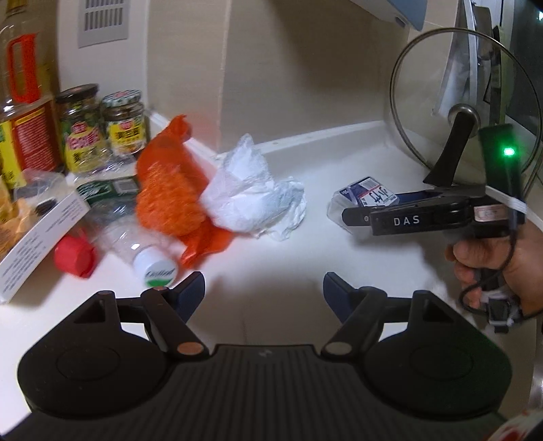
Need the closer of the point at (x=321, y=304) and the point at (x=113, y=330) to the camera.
The point at (x=113, y=330).
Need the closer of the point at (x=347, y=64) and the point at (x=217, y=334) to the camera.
The point at (x=217, y=334).
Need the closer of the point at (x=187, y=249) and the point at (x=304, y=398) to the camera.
The point at (x=304, y=398).
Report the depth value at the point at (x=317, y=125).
33.5 centimetres.
